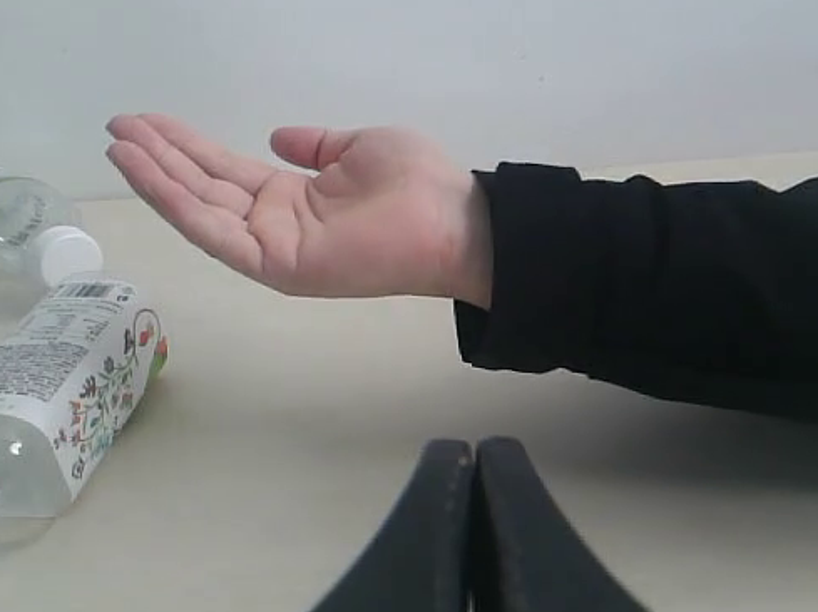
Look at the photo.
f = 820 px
How far is the barcode bottle at x=56, y=388 from my fingertips? Measure in centimeters. Close to 31.1cm.
